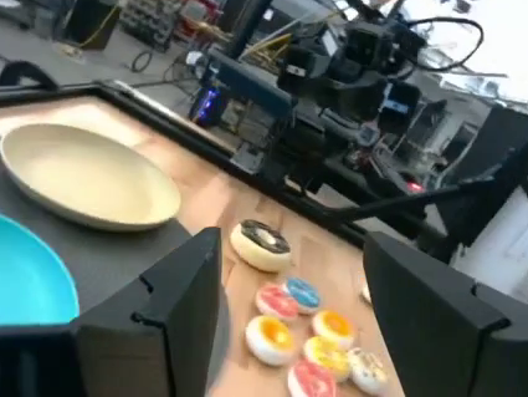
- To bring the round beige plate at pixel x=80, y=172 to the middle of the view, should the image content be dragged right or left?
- Right
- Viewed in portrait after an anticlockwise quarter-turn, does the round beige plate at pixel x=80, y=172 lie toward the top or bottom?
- Bottom
